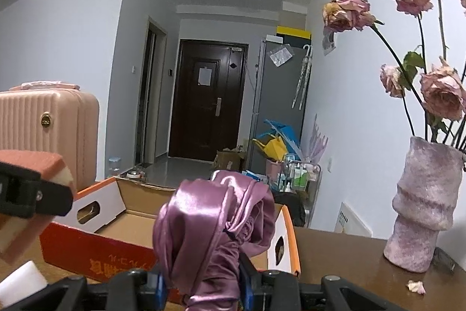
Prompt: Which would a tape measure from the camera show a smaller reading for, the sponge at (16,227) or the white foam block at (20,283)?
Response: the sponge

Prompt: If you stood behind the camera looking the way it points, which hand would be on the side of the white foam block at (20,283): right or left?
Response: left

Prompt: If this image loads line by line from the bottom up, which of the sponge at (16,227) or the white foam block at (20,283) appears on screen first?
Response: the white foam block

